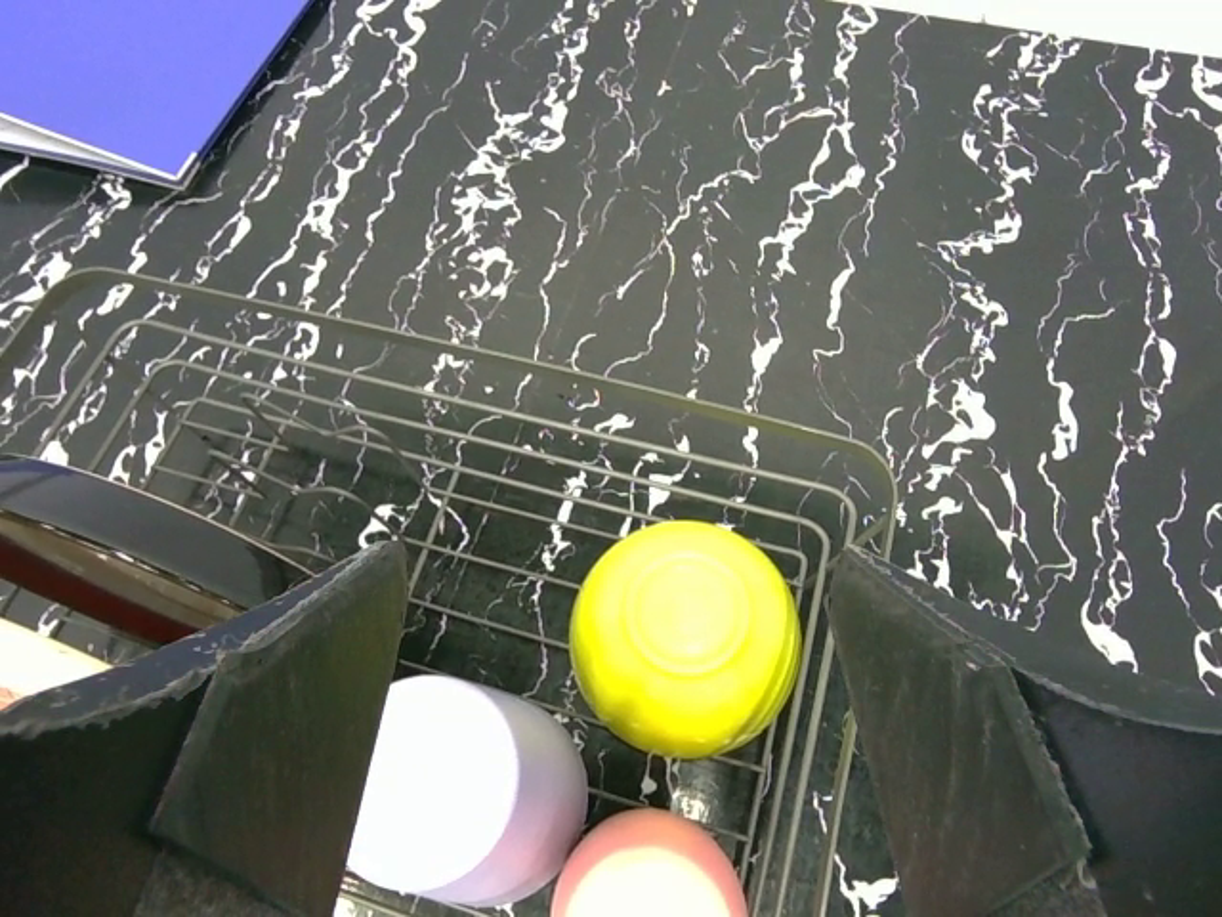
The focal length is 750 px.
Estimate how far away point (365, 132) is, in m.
0.552
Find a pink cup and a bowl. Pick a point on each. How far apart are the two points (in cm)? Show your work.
Pink cup: at (472, 803), depth: about 21.8 cm
Bowl: at (684, 631), depth: about 30.8 cm
Difference across the image: about 7.6 cm
Depth difference = 30.8 - 21.8 = 9.0 cm
Distance = sqrt(difference across the image^2 + depth difference^2) = sqrt(7.6^2 + 9.0^2) = 11.8 cm
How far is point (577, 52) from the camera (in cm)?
58.0
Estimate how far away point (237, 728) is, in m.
0.086
